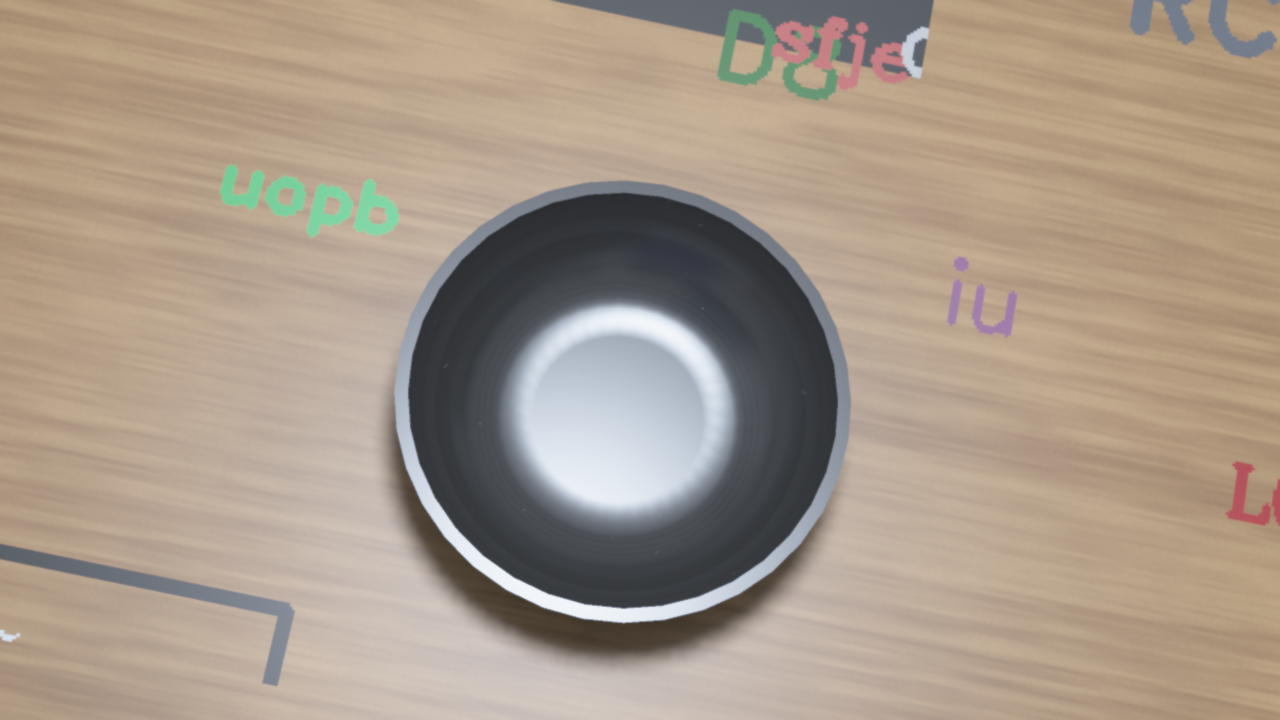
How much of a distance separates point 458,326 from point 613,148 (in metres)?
0.063

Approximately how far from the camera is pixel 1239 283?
0.662 m

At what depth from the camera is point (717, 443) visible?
2.089 ft

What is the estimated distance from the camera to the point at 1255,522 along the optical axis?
2.119 ft

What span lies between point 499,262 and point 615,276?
0.029 m

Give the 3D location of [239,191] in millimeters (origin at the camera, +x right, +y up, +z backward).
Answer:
(-95, 40, -649)

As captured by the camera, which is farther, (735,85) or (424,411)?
(735,85)

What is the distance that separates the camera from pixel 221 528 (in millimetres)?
626

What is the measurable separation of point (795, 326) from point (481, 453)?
0.258 ft

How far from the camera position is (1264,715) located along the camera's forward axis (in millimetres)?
633

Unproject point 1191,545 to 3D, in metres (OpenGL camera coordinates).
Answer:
(0.130, -0.044, -0.643)

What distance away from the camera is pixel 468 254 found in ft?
2.047

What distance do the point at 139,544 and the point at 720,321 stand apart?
14.4 centimetres

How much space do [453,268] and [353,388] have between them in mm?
40

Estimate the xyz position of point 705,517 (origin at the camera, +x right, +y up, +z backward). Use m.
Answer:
(0.015, -0.036, -0.630)

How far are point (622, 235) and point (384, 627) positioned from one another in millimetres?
107

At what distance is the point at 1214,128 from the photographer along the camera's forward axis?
67.3cm

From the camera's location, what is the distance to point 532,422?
2.082 ft

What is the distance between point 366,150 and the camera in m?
0.654
